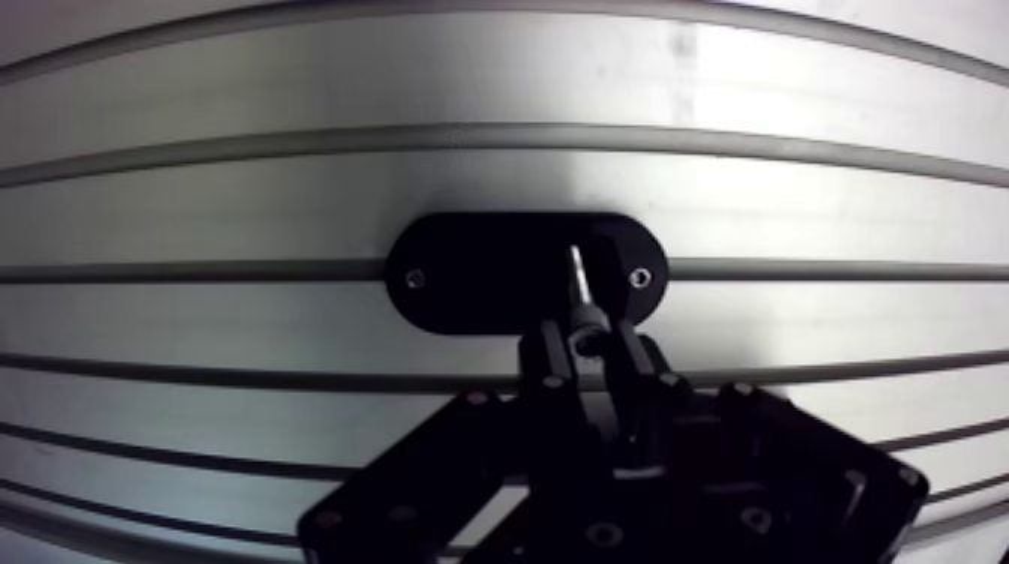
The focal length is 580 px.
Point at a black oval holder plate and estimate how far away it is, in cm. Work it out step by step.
Position in the image: (464, 278)
Opposite edges: (382, 273), (668, 273)
Size in pixels = 668 − 382 = 286 px
Actual size ≈ 10.6 cm
Distance = focal length × actual size ÷ size in pixels = 580 × 10.6 ÷ 286 = 21.5 cm
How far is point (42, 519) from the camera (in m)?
0.283
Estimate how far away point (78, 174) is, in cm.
20.9
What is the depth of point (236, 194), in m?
0.209
